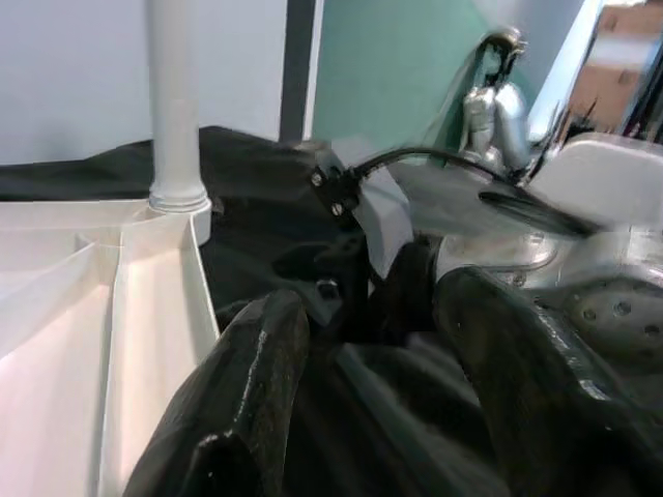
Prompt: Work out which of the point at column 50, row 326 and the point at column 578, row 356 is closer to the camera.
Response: the point at column 578, row 356

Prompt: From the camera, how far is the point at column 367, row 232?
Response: 24.1 cm

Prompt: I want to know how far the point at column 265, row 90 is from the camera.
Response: 86.3 cm

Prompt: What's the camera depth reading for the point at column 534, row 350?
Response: 6.6 cm

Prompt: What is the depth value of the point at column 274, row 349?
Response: 7.2 cm

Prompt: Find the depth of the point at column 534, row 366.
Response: 6.6 cm

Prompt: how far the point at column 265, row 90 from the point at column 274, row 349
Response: 87.5 cm

